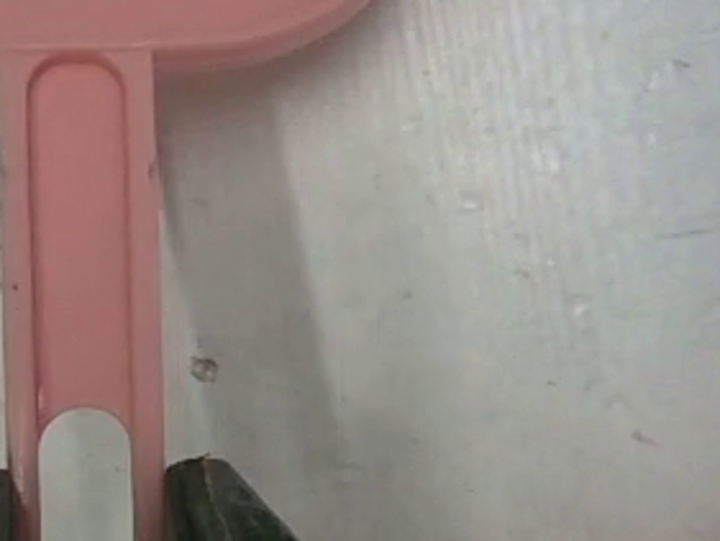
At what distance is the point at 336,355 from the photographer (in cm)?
20.7

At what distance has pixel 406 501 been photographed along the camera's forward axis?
8.18 inches

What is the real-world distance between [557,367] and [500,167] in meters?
0.036

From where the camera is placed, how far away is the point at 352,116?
0.672ft

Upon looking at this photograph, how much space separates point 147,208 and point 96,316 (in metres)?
0.017

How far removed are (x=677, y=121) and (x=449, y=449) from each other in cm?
6.8

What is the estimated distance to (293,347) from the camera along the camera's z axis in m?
0.207

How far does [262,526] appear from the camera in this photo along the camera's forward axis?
111mm

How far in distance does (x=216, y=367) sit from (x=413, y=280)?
39mm

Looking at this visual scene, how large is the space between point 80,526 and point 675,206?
4.60 inches

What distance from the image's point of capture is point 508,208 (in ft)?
0.675

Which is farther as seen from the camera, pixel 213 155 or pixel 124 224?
pixel 213 155

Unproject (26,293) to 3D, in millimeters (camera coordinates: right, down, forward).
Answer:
(-45, 3, 146)

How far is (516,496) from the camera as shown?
20.8cm

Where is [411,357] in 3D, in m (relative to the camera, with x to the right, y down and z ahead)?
(0.008, 0.016, 0.207)

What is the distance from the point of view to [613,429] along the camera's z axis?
0.207 meters

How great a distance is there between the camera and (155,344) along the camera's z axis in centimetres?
14.8

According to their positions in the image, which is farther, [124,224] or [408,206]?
[408,206]

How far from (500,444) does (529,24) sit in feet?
0.240

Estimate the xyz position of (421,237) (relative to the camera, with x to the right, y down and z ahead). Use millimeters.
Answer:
(10, -6, 206)
